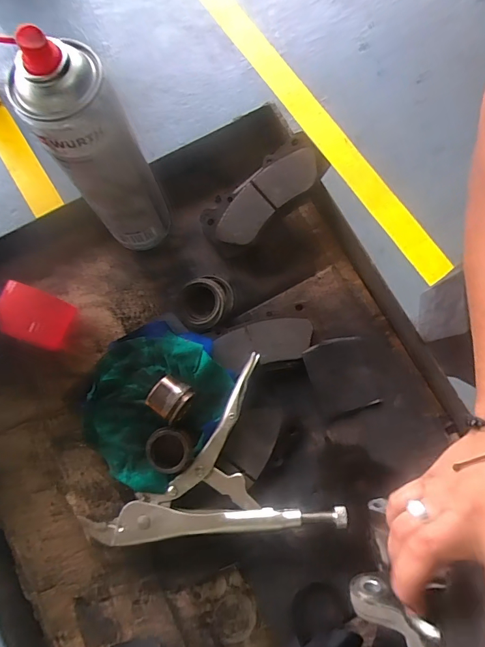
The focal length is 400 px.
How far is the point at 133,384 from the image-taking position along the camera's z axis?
1.313 feet

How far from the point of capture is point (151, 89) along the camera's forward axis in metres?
1.423

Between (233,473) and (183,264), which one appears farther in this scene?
(183,264)

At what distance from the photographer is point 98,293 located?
0.432 m

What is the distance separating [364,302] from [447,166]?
4.013 feet

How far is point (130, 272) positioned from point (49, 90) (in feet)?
0.679

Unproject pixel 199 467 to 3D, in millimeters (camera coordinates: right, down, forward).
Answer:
(-40, 135, 377)

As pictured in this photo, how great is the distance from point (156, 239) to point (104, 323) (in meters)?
0.105

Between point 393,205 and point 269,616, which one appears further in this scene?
point 393,205

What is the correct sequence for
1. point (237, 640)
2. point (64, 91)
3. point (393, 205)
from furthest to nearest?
point (393, 205), point (237, 640), point (64, 91)

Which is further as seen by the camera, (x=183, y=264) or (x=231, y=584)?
(x=183, y=264)

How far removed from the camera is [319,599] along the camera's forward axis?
36.8 centimetres

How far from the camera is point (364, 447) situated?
1.303 ft

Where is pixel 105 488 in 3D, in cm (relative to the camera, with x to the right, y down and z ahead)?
(-13.4, 16.2, 39.3)

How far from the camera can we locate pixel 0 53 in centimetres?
153.3

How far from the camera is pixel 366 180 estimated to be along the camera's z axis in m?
1.364

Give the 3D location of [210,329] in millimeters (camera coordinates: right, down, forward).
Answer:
(-33, 6, 417)

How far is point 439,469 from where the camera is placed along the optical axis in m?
0.296

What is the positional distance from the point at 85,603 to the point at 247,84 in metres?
1.535

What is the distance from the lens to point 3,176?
1.493 m

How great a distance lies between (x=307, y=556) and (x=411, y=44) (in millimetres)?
1652

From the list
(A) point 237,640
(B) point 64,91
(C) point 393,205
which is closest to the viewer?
(B) point 64,91

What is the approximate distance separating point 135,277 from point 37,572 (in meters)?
0.303
